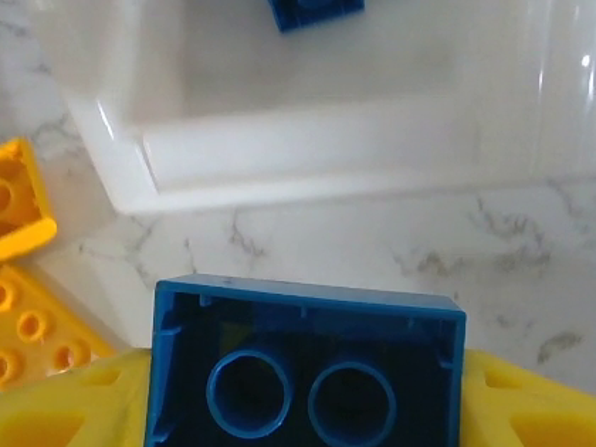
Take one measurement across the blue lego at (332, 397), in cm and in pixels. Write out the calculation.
Physical size ≈ 4.5 cm
Edges: (151, 384), (458, 407)
Size in pixels = √((458 - 151)² + (407 - 384)²) = 308 px
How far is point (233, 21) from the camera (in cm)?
20.7
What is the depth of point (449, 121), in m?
0.147
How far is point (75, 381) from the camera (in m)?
0.079
